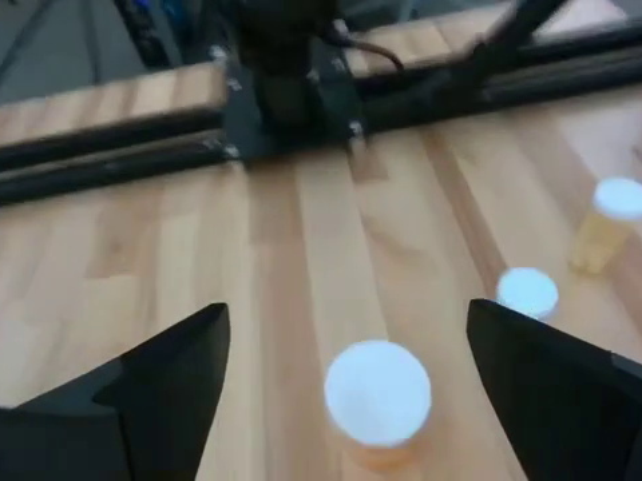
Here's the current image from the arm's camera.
Along the viewing direction, how far away is the bottle seen at (377, 392) (centimetres)?
18.2 centimetres.
Along the viewing direction, how far away is the point at (524, 131) (centimetres)?
37.2 centimetres.
Along the viewing direction, how far away is the point at (542, 231) (centimetres)?
30.4 centimetres.
Along the viewing direction, how far away is the point at (233, 193) (centimetres)?
37.1 centimetres.
Along the viewing direction, how far away is the point at (210, 104) (centimetres)?
43.0 centimetres.
Along the viewing direction, how far away is the point at (0, 83) (centimetres)?
239.2 centimetres.
Is the point at (44, 86) set back farther from the camera than the point at (597, 207)? (yes/no)
Yes.
